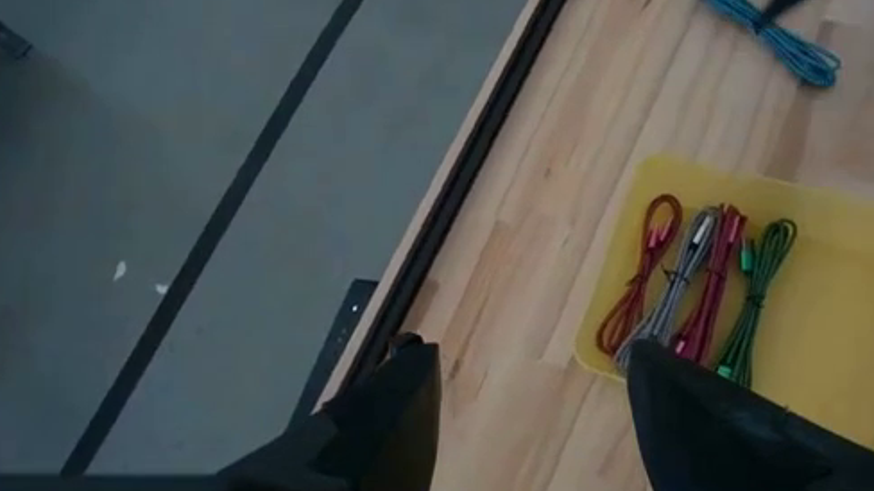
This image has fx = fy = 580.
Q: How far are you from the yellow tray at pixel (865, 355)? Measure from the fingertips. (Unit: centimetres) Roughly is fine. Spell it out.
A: forty-five centimetres
